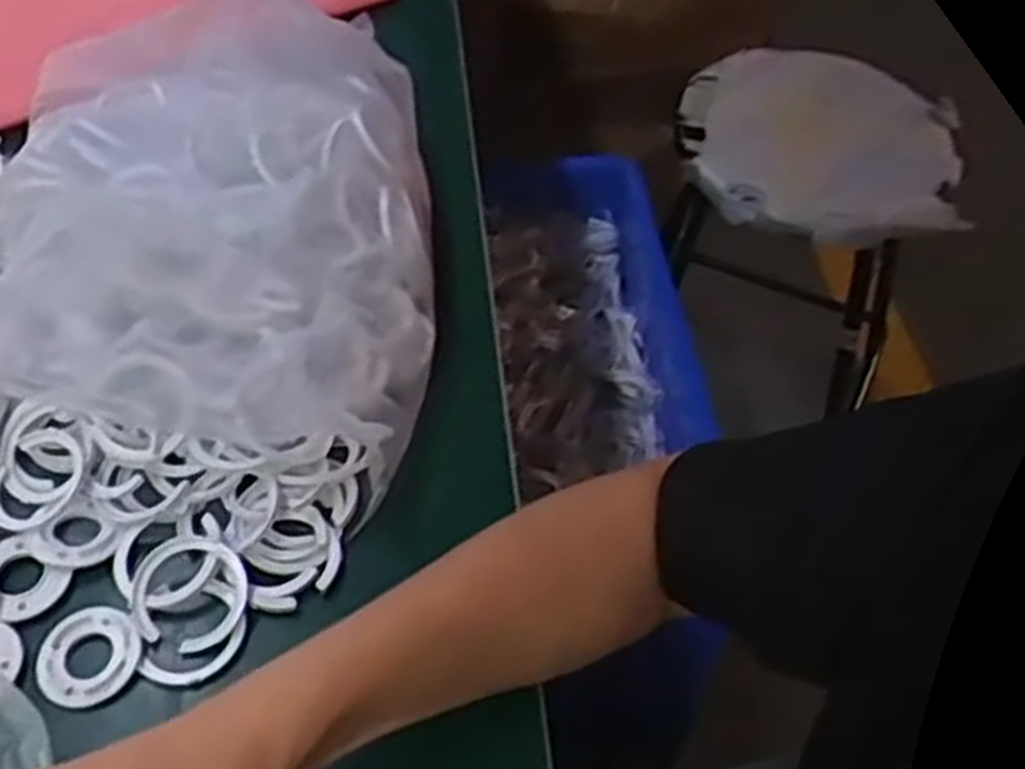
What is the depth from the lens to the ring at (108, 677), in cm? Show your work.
Edge pixels: (36, 658), (140, 658)
Physical size across the view ≈ 4.6 cm
Size in the image = 140 − 36 = 104 px
Focal length ≈ 1040 px
Distance = focal length × physical size / size in the image = 1040 × 4.6 / 104 = 46.0 cm
